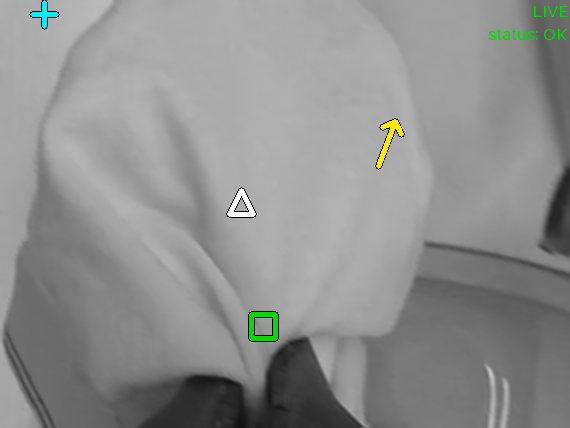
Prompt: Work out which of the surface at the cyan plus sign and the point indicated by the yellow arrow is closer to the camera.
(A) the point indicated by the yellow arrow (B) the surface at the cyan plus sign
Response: (A) the point indicated by the yellow arrow

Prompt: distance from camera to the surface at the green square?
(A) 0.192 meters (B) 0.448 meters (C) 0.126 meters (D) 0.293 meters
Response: (C) 0.126 meters

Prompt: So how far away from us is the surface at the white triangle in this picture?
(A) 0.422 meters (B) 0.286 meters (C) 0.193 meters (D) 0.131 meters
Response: (D) 0.131 meters

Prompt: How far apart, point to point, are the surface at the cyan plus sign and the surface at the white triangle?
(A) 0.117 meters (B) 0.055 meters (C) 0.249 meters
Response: (C) 0.249 meters

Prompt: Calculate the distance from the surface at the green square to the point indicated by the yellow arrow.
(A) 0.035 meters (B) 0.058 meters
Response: (B) 0.058 meters

